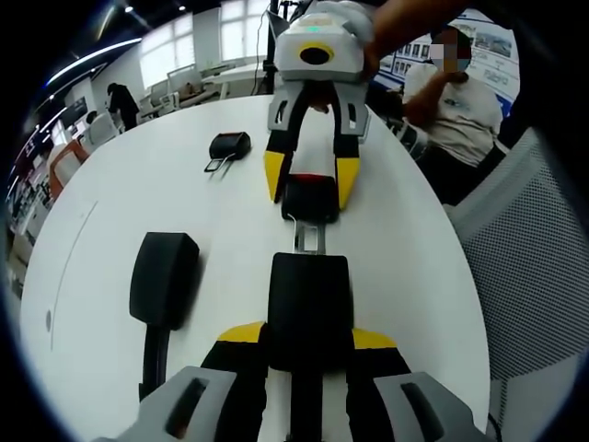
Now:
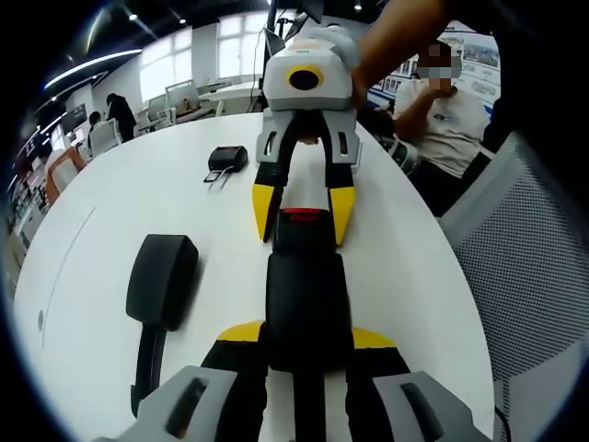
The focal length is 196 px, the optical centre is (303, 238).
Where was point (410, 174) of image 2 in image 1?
[419, 159]
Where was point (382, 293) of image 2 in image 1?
[387, 292]
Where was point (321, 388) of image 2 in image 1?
[319, 388]
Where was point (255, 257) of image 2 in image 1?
[257, 252]
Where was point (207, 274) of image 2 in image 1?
[208, 273]
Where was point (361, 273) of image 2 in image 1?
[366, 271]
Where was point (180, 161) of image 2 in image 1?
[181, 149]
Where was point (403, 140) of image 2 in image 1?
[413, 124]
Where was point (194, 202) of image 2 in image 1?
[195, 193]
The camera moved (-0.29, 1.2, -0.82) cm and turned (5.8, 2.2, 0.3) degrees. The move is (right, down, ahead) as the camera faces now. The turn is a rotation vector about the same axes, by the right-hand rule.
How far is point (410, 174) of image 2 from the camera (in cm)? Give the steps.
Match in image 1: (419, 159)
Lens distortion: too large to triangulate
Depth ~ 80.7 cm
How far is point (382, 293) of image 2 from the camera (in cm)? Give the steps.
Match in image 1: (387, 292)
Lens distortion: too large to triangulate
Depth ~ 14.7 cm
